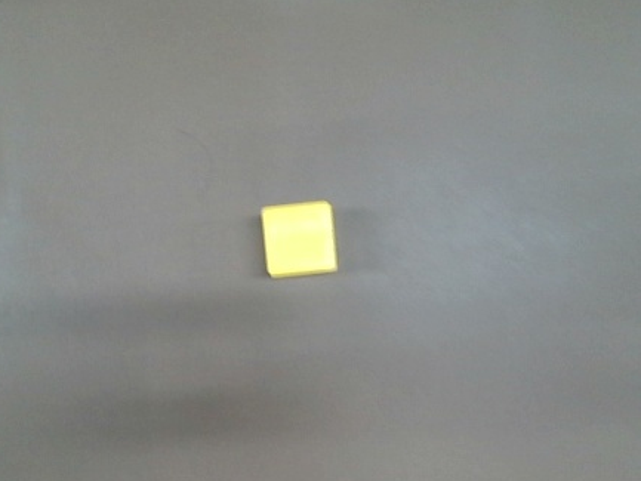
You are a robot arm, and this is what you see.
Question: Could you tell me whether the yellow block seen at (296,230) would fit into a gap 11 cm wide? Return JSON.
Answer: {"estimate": true}

